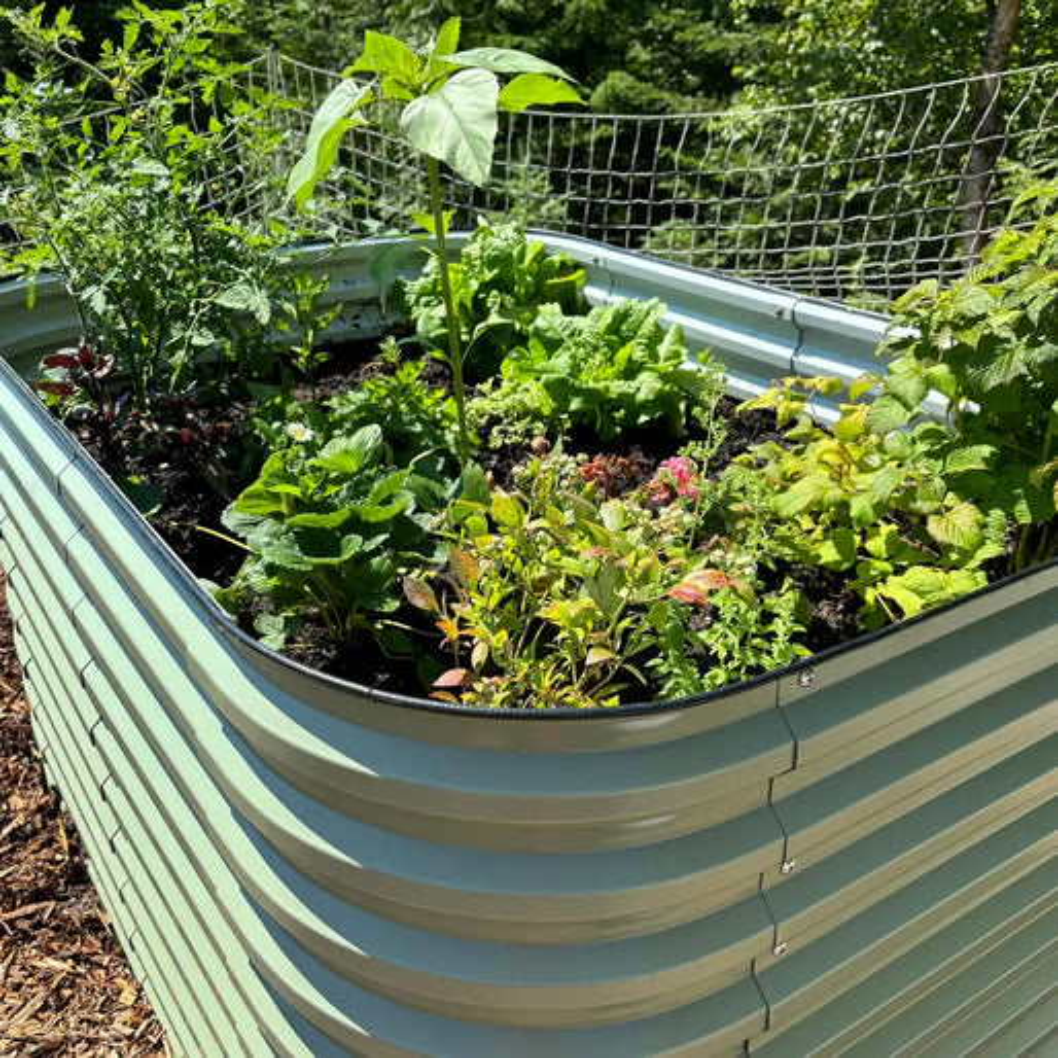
how far away is the tall plant stem located at (x=449, y=309) from the camera in this shot
I'd say 1.91 metres.
How far back from the lens is the point at (x=422, y=412)?
Around 2.05 metres.
Is the distance from the camera to the point at (x=361, y=305) greater than the distance to the point at (x=602, y=886)? Yes or no?
yes
If I'm looking through this camera, how far away is the point at (x=719, y=820)?
About 1.36 metres.
